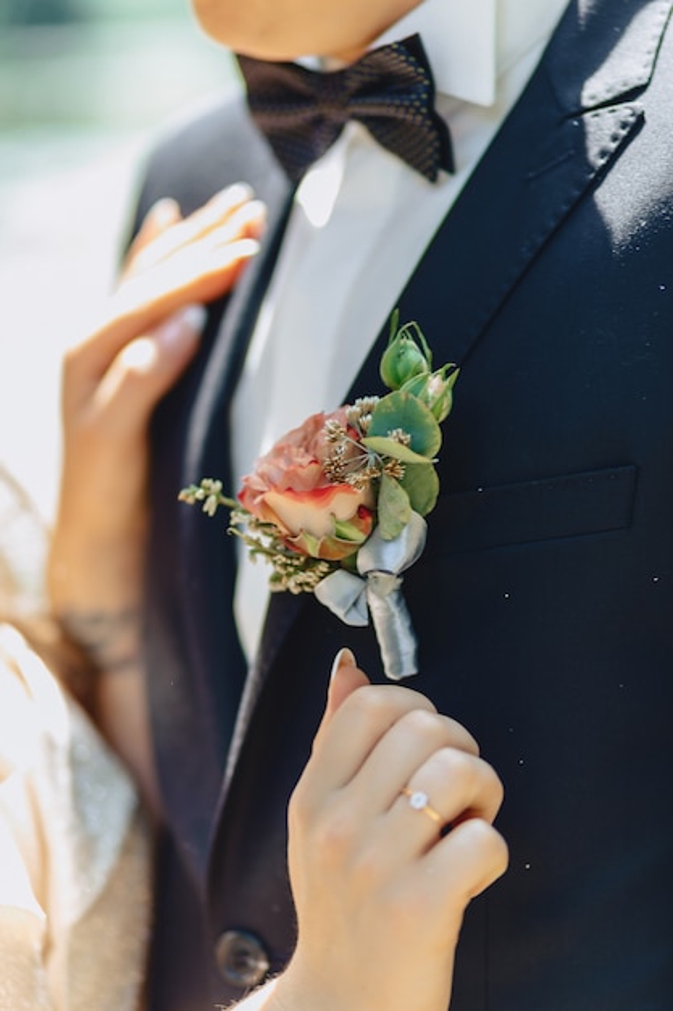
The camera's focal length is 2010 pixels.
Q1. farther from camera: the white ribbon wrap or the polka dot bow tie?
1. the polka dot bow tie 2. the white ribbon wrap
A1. 1. the polka dot bow tie

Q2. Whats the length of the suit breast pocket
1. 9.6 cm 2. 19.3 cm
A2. 1. 9.6 cm

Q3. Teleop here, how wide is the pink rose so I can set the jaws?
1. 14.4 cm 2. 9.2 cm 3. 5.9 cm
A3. 3. 5.9 cm

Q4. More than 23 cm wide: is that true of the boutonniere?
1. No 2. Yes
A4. 1. No

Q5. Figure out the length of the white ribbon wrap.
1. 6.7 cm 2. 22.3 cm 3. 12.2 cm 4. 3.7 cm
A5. 1. 6.7 cm

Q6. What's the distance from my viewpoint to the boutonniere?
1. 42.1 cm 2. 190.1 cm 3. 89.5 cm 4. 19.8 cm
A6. 3. 89.5 cm

